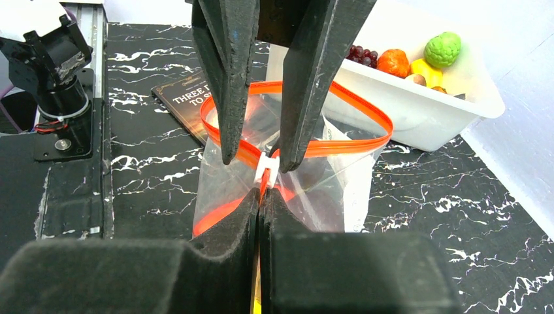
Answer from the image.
Would you say the white tub at (430, 114) is less than 90 cm from the gripper's fingertips? (yes/no)
Yes.

